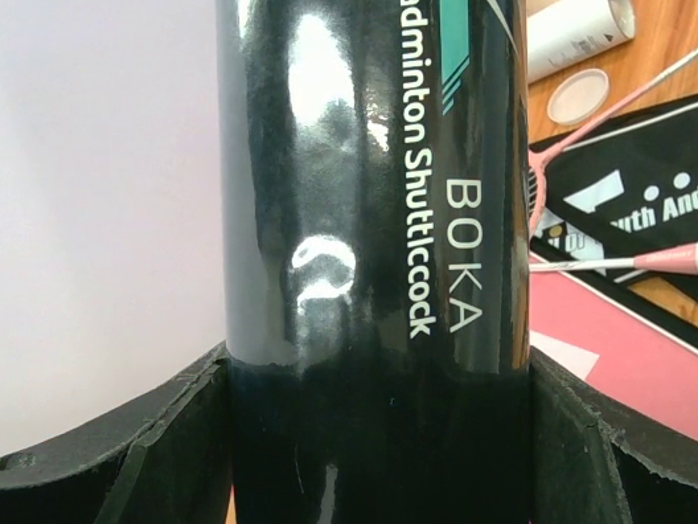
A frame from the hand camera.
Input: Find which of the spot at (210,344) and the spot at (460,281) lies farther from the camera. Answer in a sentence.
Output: I'd go with the spot at (210,344).
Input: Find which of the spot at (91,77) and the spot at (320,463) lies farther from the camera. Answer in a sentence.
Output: I'd go with the spot at (91,77).
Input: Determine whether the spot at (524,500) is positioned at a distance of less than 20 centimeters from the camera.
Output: Yes.
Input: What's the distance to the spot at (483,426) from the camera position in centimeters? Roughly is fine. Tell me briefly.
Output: Roughly 10 centimeters from the viewpoint.
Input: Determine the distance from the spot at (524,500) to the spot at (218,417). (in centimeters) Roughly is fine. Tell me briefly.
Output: About 7 centimeters apart.
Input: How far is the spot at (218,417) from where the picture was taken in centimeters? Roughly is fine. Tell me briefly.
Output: Close to 12 centimeters.
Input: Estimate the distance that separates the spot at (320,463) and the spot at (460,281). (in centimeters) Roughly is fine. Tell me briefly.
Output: About 4 centimeters.
